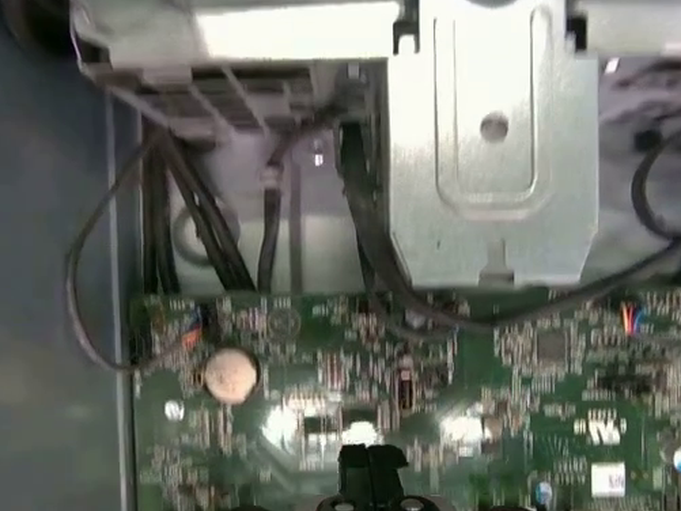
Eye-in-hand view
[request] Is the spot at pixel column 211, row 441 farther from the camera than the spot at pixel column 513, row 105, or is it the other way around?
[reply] the spot at pixel column 211, row 441
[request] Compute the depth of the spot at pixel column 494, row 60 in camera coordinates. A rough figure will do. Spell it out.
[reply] five inches
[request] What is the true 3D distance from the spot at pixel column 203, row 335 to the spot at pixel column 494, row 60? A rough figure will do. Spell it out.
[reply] six inches
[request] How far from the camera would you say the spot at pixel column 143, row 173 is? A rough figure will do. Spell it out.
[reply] nine inches
